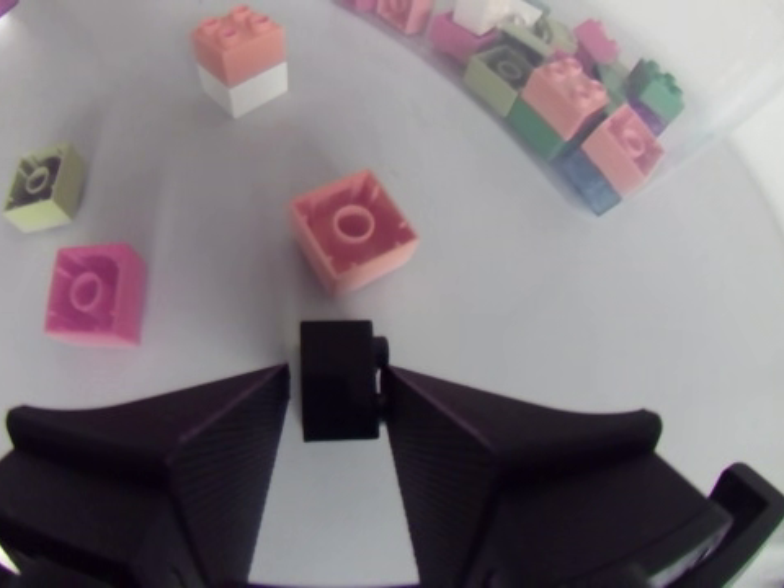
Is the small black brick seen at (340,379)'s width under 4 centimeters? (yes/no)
yes
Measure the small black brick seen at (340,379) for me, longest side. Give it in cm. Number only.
3.3
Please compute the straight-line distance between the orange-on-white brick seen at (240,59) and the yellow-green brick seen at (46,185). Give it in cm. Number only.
9.8
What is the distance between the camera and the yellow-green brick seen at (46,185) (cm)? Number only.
11.6
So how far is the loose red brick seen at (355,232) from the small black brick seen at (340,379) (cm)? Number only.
4.9
